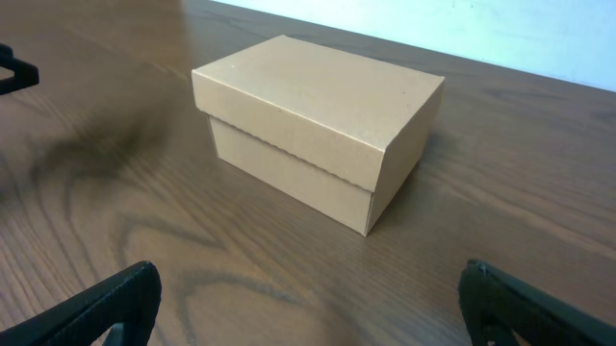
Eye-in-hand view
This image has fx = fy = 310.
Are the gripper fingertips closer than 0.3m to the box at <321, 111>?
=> Yes
